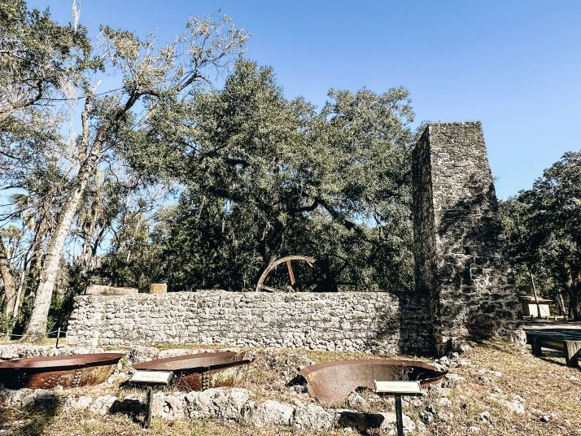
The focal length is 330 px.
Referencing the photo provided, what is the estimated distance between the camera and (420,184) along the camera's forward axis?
35.9 feet

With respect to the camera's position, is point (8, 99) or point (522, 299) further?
point (522, 299)

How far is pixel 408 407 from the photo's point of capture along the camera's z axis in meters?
4.56

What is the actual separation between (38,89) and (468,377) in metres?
17.3

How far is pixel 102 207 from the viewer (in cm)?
1870

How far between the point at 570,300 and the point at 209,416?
29060mm

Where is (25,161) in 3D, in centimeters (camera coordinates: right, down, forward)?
(-1168, -249, 1429)

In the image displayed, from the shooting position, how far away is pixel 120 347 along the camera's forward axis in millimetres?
10270

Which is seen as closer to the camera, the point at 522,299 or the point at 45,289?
the point at 45,289

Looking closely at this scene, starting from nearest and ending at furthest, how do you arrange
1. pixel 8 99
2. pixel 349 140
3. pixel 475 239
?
pixel 475 239, pixel 8 99, pixel 349 140

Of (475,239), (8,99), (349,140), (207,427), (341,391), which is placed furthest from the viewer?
(349,140)

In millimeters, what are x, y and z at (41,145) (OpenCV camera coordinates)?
(-10988, -3207, 14299)

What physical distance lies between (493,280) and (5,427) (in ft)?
34.3

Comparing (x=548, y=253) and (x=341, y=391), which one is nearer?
(x=341, y=391)

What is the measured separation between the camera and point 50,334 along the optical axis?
45.0 feet

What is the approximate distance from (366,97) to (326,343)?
500 inches

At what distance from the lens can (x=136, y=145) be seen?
541 inches

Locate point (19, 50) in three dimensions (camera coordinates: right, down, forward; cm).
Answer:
(-995, -618, 1195)

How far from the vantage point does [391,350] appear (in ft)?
32.5

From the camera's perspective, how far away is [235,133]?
14488 millimetres

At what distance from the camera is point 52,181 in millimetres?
14126

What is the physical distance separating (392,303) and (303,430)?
673 cm

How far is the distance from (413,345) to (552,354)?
3.35m
